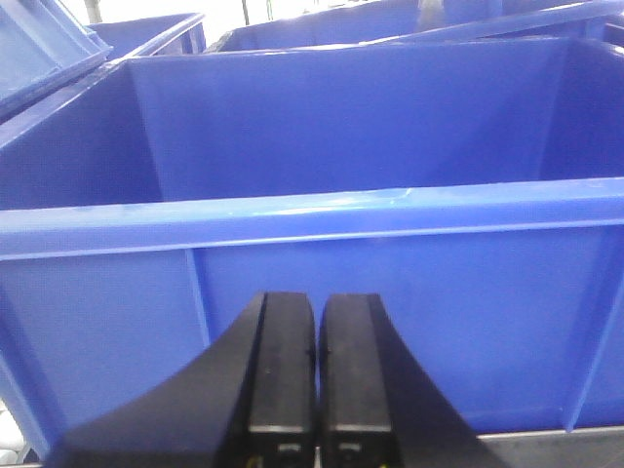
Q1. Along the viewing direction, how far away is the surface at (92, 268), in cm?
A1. 21.2

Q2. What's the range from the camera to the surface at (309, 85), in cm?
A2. 49.3

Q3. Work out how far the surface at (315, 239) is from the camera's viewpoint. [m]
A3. 0.200

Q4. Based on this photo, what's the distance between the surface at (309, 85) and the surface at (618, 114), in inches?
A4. 10.8

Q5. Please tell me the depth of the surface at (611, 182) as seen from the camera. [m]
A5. 0.203

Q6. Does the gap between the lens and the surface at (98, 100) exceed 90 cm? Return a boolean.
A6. false

